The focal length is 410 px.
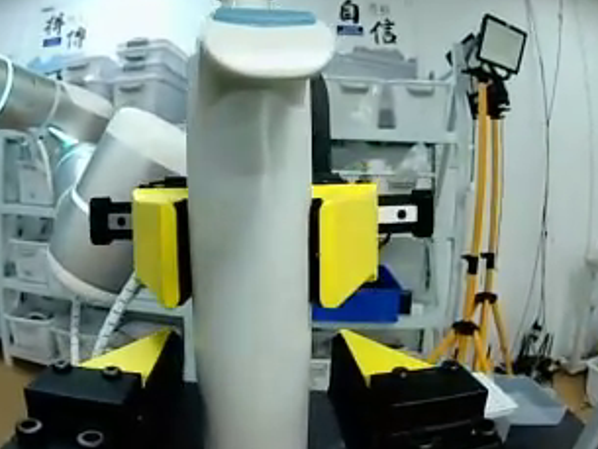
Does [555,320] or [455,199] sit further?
[555,320]

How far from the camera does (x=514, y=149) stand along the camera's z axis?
2.27 metres

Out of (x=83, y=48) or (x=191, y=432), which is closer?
(x=191, y=432)

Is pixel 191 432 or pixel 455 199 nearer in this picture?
pixel 191 432

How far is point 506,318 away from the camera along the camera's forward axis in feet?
7.68

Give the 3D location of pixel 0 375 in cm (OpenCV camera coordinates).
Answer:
(-160.4, 88.9, 173.9)

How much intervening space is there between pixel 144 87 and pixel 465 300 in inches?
68.92

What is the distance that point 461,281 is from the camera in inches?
70.23

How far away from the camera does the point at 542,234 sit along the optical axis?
2.27 metres

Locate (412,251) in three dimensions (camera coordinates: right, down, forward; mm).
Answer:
(647, 162, 2295)

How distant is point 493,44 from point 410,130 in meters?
0.54

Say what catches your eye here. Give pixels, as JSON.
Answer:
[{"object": "pipette", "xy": [257, 118]}]

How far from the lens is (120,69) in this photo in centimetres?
179.8

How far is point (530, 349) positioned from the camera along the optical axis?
2.30m

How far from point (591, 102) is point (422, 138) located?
164.2 cm

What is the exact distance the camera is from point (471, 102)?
5.677ft

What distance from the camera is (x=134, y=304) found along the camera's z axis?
6.061ft

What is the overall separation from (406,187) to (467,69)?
22.12 inches
